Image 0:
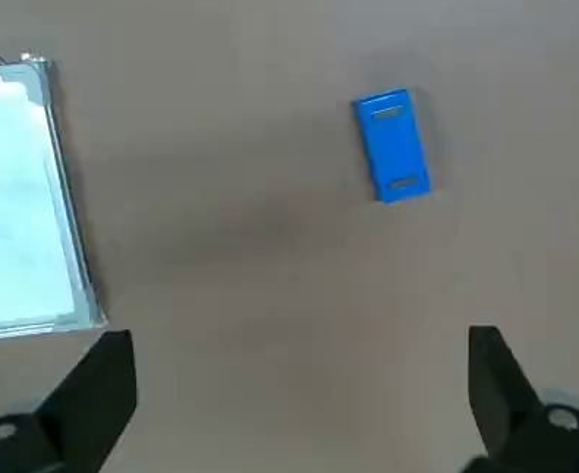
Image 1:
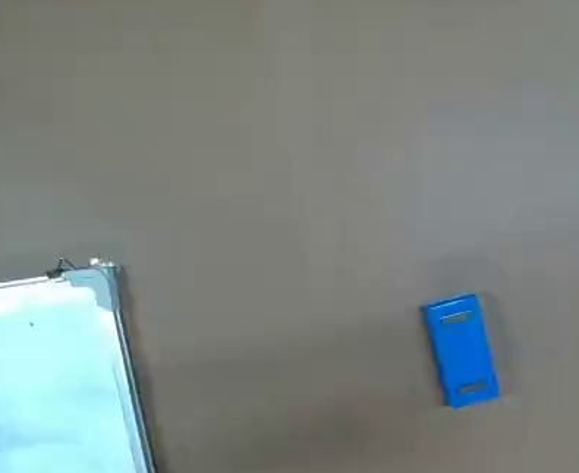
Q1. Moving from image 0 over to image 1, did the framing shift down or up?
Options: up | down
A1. up

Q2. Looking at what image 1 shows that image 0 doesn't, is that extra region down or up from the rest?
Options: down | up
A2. up

